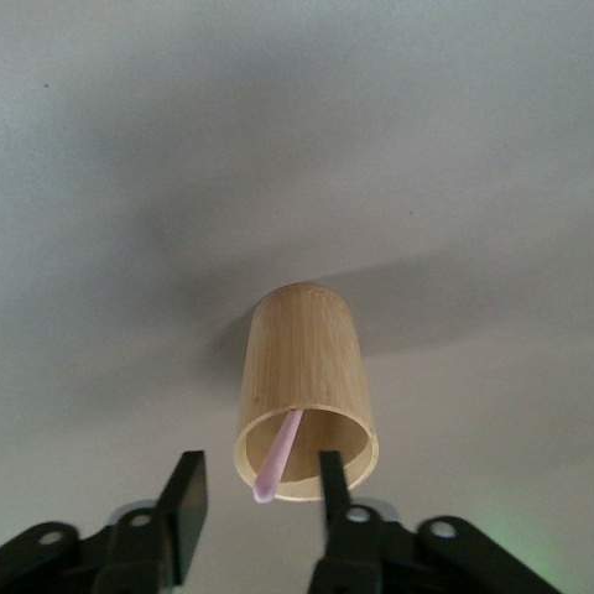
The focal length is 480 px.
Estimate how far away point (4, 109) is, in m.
0.292
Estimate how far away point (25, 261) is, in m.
0.348
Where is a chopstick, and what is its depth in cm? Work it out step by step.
Location: (281, 452)
Edge pixels: (260, 502), (292, 408)
Apparent size = √((292 − 260)² + (502 − 408)²) = 99 px
Actual size ≈ 5.5 cm
Distance = focal length × actual size / apparent size = 480 × 5.5 / 99 = 26.7 cm
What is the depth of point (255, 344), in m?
0.332
